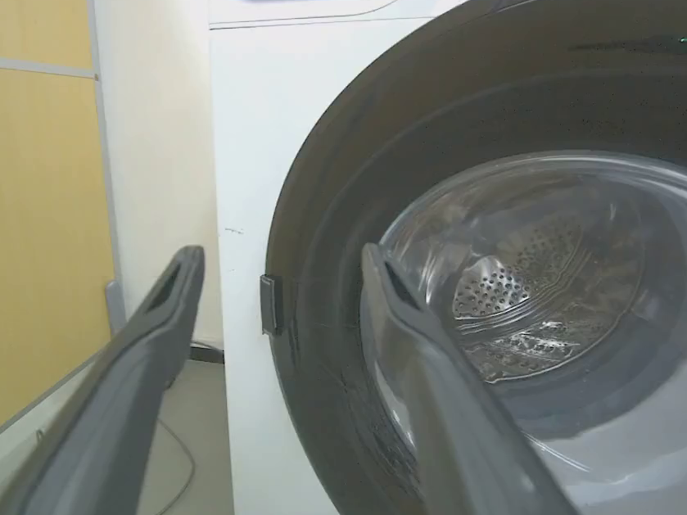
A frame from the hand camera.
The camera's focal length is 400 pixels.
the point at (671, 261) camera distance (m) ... 0.393
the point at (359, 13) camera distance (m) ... 0.315
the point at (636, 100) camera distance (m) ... 0.302
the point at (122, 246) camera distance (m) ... 0.990
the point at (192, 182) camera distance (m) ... 0.917
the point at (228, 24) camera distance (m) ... 0.326
